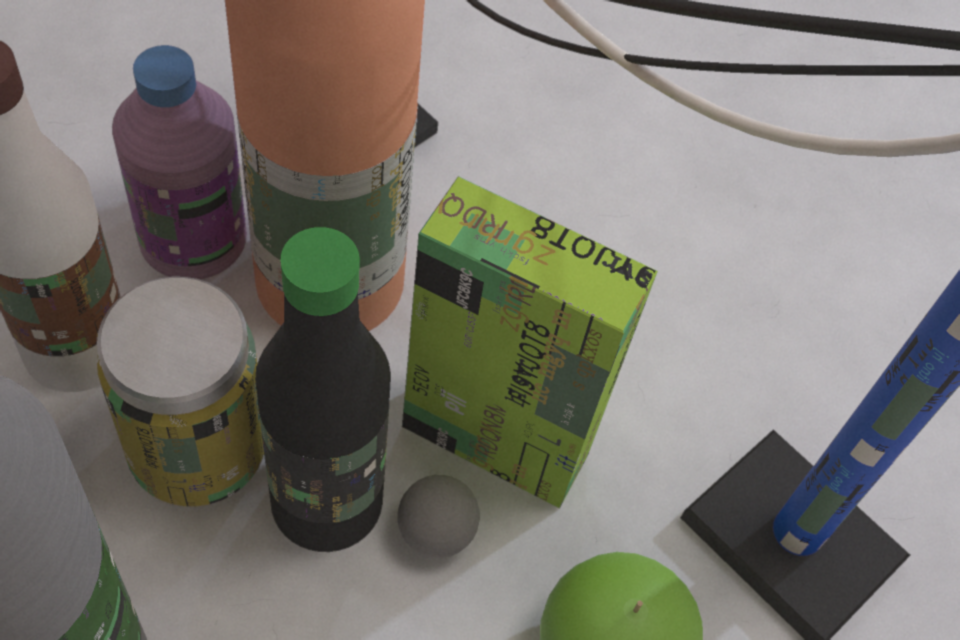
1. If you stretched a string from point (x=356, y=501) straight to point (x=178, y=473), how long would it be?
~9.1 cm
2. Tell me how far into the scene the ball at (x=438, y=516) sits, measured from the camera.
~64.5 cm
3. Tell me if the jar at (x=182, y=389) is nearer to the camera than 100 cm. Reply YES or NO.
YES
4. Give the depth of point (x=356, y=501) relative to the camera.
~62.8 cm
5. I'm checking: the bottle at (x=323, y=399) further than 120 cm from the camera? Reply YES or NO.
NO
